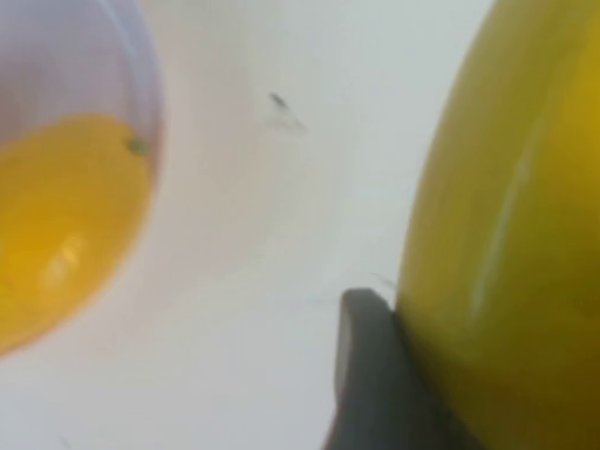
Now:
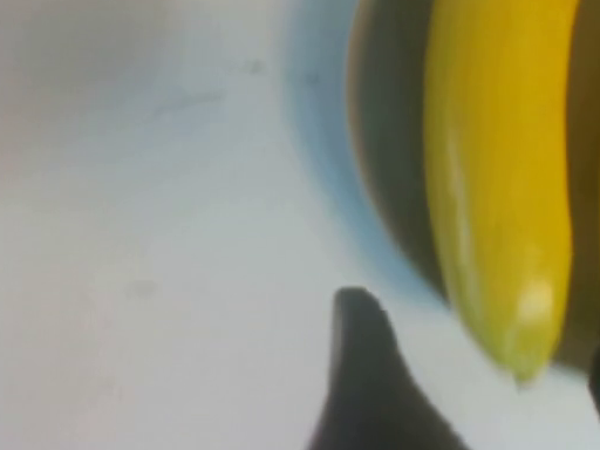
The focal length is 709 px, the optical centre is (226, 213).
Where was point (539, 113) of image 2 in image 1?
out of view
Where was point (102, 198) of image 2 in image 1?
[242, 377]
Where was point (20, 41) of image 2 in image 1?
[187, 229]
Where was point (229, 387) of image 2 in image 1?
out of view
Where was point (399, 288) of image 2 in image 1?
out of view
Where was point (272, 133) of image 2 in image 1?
hidden
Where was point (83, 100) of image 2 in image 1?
[237, 287]
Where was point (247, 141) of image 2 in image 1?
hidden
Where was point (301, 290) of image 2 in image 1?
out of view
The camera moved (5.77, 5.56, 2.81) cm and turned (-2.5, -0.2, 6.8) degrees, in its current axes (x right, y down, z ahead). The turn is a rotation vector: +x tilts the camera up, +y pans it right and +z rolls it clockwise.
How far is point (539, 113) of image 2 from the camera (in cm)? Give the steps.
Match in image 1: out of view, so can't triangulate
Estimated depth ≈ 18.2 cm
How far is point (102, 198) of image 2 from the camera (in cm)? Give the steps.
Match in image 1: (242, 377)
Lens distortion: small
Without the rotation = (242, 377) rotated by (2.5, 0.2, -6.8) degrees = (262, 342)
Disparity in x = 262 - 102 = 160 px
Pixels from centre = 262 - 226 = 36 px
Depth = (focal length · move right - pixels from centre · move ahead) / disparity = (709 · 5.77 - 36 · 2.81) / 160 = (4090.93 - 101.16) / 160 = 3989.77 / 160 = 24.9 cm
